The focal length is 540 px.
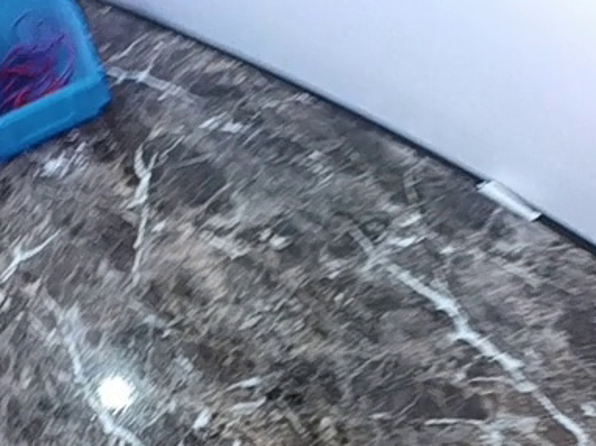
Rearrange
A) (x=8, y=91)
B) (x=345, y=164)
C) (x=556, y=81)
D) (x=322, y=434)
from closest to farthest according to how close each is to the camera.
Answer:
(x=322, y=434) → (x=556, y=81) → (x=345, y=164) → (x=8, y=91)

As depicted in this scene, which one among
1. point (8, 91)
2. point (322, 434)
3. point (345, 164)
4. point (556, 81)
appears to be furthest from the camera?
point (8, 91)

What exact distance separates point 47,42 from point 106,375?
0.489 m

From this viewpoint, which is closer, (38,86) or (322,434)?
(322,434)

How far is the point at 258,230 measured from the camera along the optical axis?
1.520 ft

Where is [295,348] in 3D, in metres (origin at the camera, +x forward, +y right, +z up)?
(0.391, -0.002, -0.093)

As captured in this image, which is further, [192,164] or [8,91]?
[8,91]

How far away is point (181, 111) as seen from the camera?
1.872ft

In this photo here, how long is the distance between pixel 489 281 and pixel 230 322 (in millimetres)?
215

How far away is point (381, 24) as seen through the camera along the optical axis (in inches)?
19.52

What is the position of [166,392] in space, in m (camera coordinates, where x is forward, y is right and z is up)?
(0.370, -0.098, -0.122)

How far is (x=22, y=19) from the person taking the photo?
2.043 feet

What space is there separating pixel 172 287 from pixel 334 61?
305mm

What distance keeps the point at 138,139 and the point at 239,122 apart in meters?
0.109

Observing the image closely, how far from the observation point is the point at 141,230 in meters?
0.467

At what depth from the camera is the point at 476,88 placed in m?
0.469

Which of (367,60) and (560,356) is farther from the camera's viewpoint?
(367,60)

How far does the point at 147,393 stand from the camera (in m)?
0.369

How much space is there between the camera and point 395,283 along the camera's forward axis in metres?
0.427

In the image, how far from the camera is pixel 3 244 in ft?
1.513

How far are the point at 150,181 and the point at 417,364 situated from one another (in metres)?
0.299

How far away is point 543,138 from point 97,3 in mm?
679

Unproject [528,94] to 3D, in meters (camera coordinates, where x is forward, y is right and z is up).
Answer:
(0.433, 0.200, 0.117)
